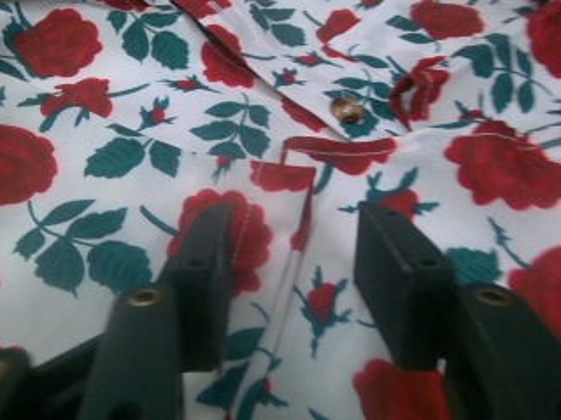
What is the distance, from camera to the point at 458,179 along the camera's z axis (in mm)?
113

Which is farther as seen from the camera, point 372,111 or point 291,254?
point 372,111

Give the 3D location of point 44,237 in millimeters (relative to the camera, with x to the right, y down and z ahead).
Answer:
(-66, 8, 102)

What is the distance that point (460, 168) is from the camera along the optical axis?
0.114m

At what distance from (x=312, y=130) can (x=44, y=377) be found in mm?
104

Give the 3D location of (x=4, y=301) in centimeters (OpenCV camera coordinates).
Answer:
(-7.1, 2.4, 9.3)

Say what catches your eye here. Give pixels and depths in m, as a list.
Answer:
- brown button (346, 109): 0.135 m
- cloth (298, 251): 0.103 m

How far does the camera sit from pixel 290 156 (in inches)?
4.77

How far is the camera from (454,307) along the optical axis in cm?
6.9

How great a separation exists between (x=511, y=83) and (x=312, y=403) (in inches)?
5.54

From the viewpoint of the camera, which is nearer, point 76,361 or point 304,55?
point 76,361

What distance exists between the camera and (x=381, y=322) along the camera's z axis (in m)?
0.083

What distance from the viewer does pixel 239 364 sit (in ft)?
0.265

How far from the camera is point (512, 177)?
0.113m

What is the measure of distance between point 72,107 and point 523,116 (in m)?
0.165

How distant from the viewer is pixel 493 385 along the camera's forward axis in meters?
0.054

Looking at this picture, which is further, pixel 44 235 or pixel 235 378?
pixel 44 235

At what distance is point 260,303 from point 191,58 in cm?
10.5
